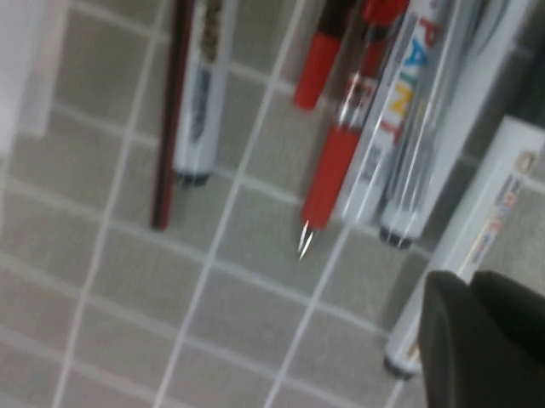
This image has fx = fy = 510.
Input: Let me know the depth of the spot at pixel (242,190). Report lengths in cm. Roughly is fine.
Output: Approx. 20 centimetres.
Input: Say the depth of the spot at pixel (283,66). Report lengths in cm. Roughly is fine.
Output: Approx. 19 centimetres.
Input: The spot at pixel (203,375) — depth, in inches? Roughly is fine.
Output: Approx. 9 inches.
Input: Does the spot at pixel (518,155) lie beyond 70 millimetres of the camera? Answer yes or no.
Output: Yes.
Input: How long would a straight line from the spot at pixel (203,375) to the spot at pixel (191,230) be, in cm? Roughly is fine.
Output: Approx. 7 centimetres.
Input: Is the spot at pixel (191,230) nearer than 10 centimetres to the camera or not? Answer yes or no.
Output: No.
